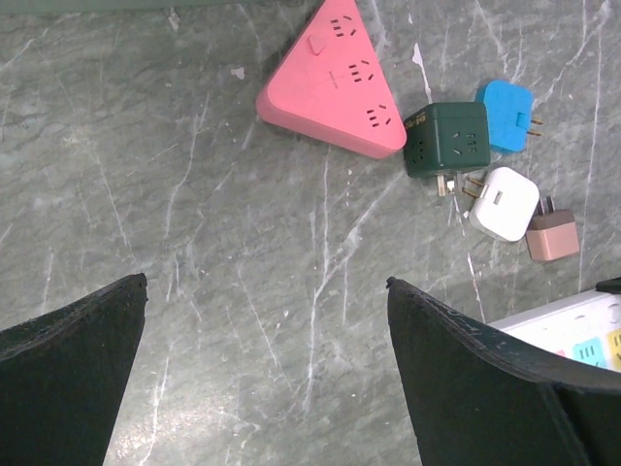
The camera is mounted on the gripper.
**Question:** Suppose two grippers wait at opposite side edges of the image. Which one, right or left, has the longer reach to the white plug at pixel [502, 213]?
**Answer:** left

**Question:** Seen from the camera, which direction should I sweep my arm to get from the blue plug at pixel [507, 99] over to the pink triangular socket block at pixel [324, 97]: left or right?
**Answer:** left

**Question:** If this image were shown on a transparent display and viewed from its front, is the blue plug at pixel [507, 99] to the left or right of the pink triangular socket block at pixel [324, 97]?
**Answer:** right

